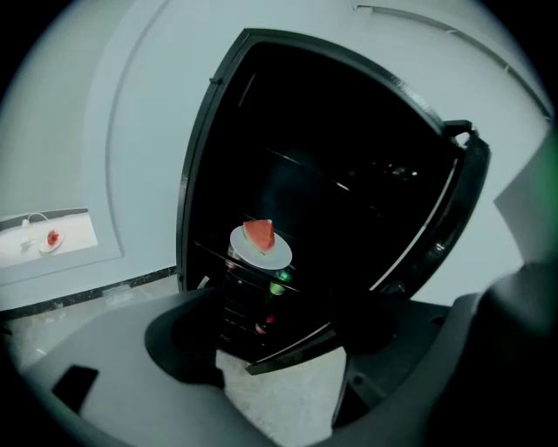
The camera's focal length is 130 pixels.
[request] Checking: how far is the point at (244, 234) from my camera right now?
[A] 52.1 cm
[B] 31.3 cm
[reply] [B] 31.3 cm
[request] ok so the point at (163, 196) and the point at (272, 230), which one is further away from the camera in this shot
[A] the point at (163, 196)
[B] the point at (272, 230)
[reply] [A] the point at (163, 196)
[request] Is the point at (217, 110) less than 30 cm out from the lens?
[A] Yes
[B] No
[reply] [A] Yes
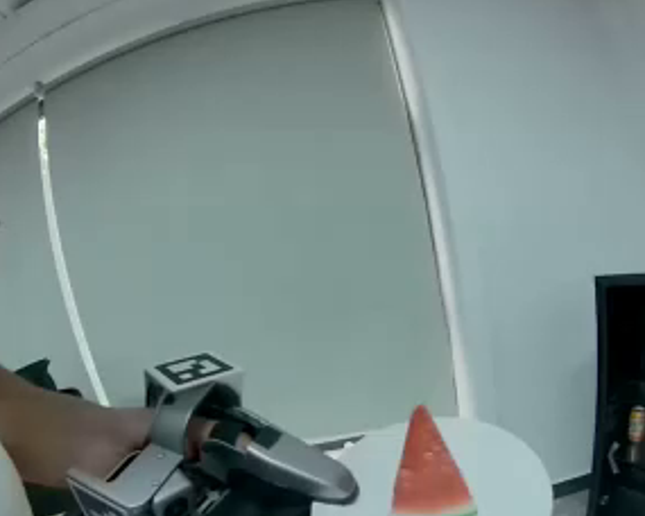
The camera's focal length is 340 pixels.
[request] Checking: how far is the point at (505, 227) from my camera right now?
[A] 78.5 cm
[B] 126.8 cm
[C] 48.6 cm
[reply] [B] 126.8 cm
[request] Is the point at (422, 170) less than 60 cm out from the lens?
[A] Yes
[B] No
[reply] [B] No
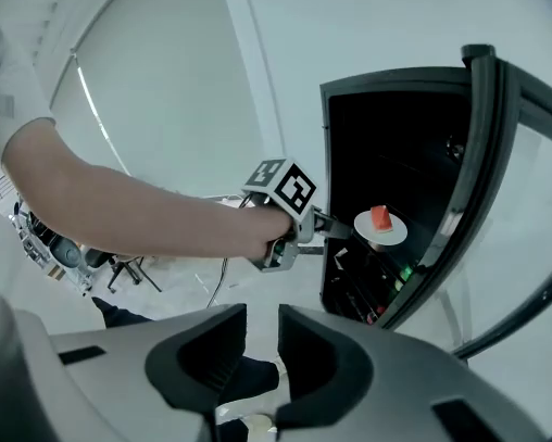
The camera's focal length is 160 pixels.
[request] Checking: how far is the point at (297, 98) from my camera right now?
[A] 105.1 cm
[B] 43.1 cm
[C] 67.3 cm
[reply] [C] 67.3 cm
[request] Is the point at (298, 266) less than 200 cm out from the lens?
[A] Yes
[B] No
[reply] [A] Yes
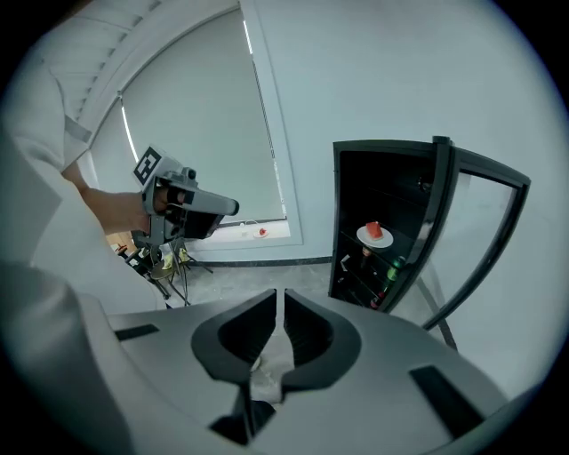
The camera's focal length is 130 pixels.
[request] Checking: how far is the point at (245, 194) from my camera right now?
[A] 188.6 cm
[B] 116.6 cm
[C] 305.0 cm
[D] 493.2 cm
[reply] [B] 116.6 cm
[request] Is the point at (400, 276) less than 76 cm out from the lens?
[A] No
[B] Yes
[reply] [B] Yes
